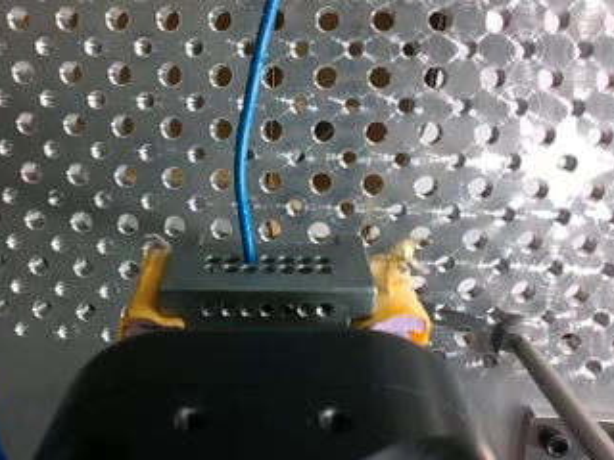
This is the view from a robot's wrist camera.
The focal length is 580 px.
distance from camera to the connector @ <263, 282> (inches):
4.4
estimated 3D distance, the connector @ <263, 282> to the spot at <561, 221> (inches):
6.2
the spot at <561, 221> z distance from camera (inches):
9.0
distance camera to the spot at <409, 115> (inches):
8.8
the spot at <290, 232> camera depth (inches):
9.3
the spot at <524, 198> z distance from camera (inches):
8.9
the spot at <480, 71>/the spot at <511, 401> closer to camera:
spot at <480, 71>
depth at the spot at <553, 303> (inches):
9.3
